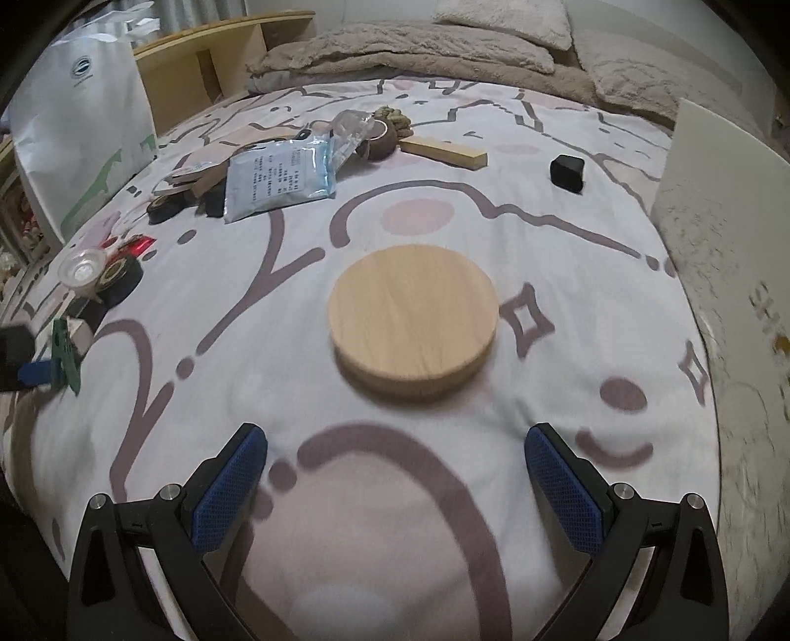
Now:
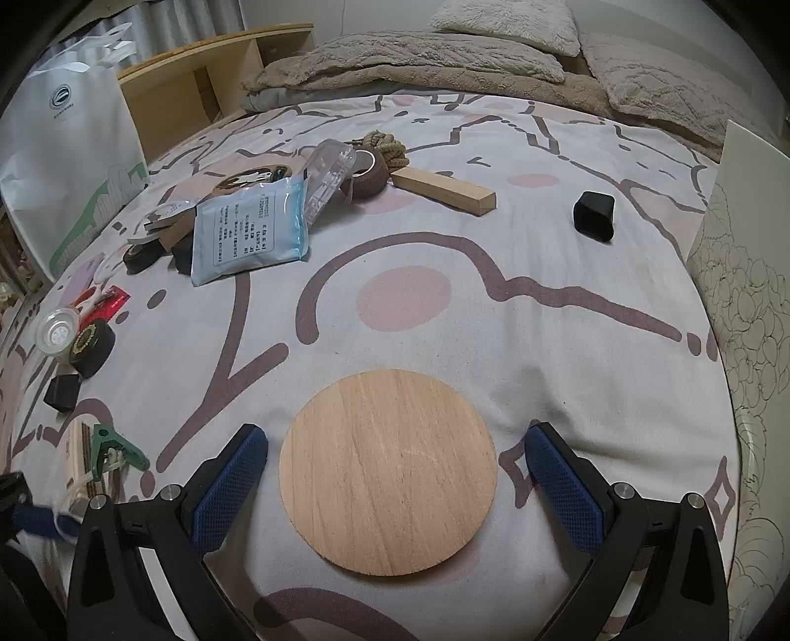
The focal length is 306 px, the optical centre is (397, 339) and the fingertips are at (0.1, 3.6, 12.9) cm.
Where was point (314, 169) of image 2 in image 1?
[335, 132]
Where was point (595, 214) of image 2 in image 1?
[567, 169]
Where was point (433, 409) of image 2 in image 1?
[445, 265]
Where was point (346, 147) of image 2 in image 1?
[365, 115]
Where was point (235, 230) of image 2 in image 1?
[269, 174]
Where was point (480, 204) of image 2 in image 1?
[475, 160]
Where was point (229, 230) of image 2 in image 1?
[264, 175]
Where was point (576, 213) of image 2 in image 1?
[552, 170]
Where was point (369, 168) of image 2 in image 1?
[382, 134]
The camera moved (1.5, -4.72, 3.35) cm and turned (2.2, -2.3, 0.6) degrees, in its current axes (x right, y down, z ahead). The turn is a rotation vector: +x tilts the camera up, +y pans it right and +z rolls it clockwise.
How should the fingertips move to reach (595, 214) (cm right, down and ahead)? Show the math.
Match in image 1: (567, 169)
Lens distortion: too large to triangulate
Depth by eye ≈ 14.4 cm
Right of the camera ≈ 11.9 cm
Down from the camera ≈ -7.6 cm
From the fingertips = (right, down, depth) - fingertips = (11.9, -7.6, 14.4) - (0.1, 3.6, 12.9) = (11.8, -11.2, 1.5) cm
Between the fingers? no
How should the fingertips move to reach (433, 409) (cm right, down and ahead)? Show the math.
Match in image 1: (445, 265)
Lens distortion: small
Corrected for the turn = (445, 265) rotated by (-2.2, 2.3, -0.6) degrees = (456, 276)
Disparity in y = 276 - 409 = -133 px
Pixels from centre = 276 - 339 = -63 px
Depth = (focal length × move down - pixels from centre × move ahead) / disparity = (306 × (-4.72) - (-63) × 3.35) / (-133) = (-1444.32 - (-211.05)) / (-133) = -1233.27 / (-133) = 9.3 cm
Right of the camera = (x - centre x) × depth / focal length = (433 - 397) × 9.3 / 306 = 1.1 cm
Down from the camera = (y - centre y) × depth / focal length = (409 - 339) × 9.3 / 306 = 2.1 cm
From the fingertips = (right, down, depth) - fingertips = (1.1, 2.1, 9.3) - (0.1, 3.6, 12.9) = (1.0, -1.5, -3.6) cm
Between the fingers? no
